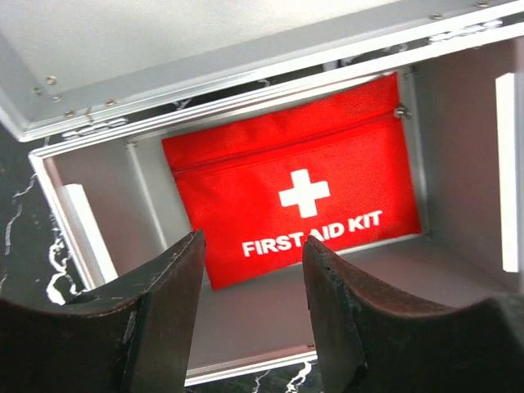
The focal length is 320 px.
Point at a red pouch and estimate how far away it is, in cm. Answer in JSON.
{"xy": [319, 168], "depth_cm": 24.4}
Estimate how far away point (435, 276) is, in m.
0.230
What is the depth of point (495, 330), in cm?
3.4
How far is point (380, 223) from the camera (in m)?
0.261
